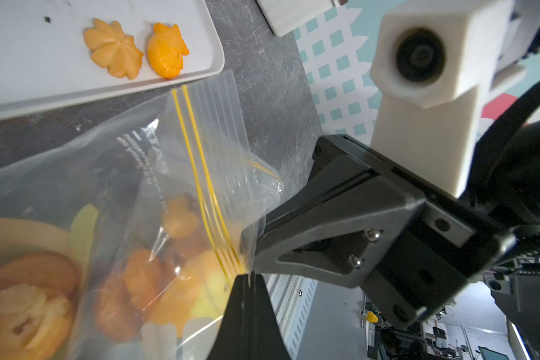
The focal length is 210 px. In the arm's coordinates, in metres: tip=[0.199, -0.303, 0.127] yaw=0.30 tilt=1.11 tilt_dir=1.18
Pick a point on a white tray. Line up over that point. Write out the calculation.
White tray: at (23, 68)
Spot straight below the gripper: (135, 267)
Error right in the image ≈ -0.086 m
Error up in the image ≈ 0.115 m
Image right, in the arm's axes = (cos(yaw), sin(yaw)) = (cos(0.30), sin(0.30)) = (0.955, 0.296)
Image up, in the arm's axes = (-sin(yaw), cos(yaw)) = (-0.296, 0.955)
Move = error right × image right + error up × image up = -0.086 × (0.955, 0.296) + 0.115 × (-0.296, 0.955) = (-0.116, 0.084) m
Goal = tip + move = (0.199, -0.303) + (-0.116, 0.084) = (0.083, -0.219) m
Distance to move = √((-0.116)² + 0.084²) = 0.143 m
Lined up to begin with (within 0.02 m)? 0.143 ≥ 0.02, so no
